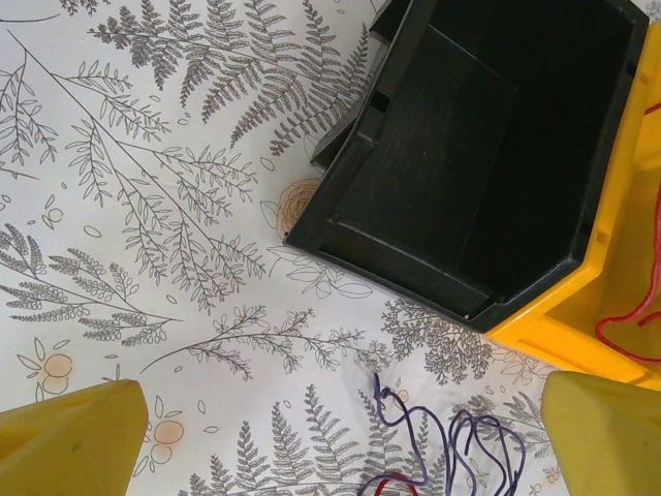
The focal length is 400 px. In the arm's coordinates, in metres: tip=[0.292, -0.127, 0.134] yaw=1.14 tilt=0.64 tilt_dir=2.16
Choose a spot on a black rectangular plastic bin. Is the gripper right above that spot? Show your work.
Black rectangular plastic bin: pixel (455, 198)
Where the gripper would land: (254, 336)
Offset right in the picture ≈ 0.123 m
Offset up in the picture ≈ 0.076 m
Picture right, in the arm's axes = (cos(yaw), sin(yaw)) = (cos(1.14), sin(1.14)) = (0.418, 0.909)
Picture up, in the arm's axes = (-sin(yaw), cos(yaw)) = (-0.909, 0.418)
Move = offset right · picture right + offset up · picture up = 0.123 · (0.418, 0.909) + 0.076 · (-0.909, 0.418) = (-0.018, 0.144) m
Goal = tip + move = (0.292, -0.127) + (-0.018, 0.144) = (0.274, 0.017) m
Length of the move = √((-0.018)² + 0.144²) = 0.145 m
Lined up (within 0.02 m)? 0.145 ≥ 0.02, so no
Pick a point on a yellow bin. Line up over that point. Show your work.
Yellow bin: pixel (552, 330)
Where the gripper would land: (254, 336)
Offset right in the picture ≈ 0.149 m
Offset up in the picture ≈ -0.001 m
Picture right, in the arm's axes = (cos(yaw), sin(yaw)) = (cos(1.14), sin(1.14)) = (0.418, 0.909)
Picture up, in the arm's axes = (-sin(yaw), cos(yaw)) = (-0.909, 0.418)
Move = offset right · picture right + offset up · picture up = 0.149 · (0.418, 0.909) + (-0.001) · (-0.909, 0.418) = (0.063, 0.135) m
Goal = tip + move = (0.292, -0.127) + (0.063, 0.135) = (0.355, 0.008) m
Length of the move = √(0.063² + 0.135²) = 0.149 m
Lined up to begin with (within 0.02 m)? 0.149 ≥ 0.02, so no
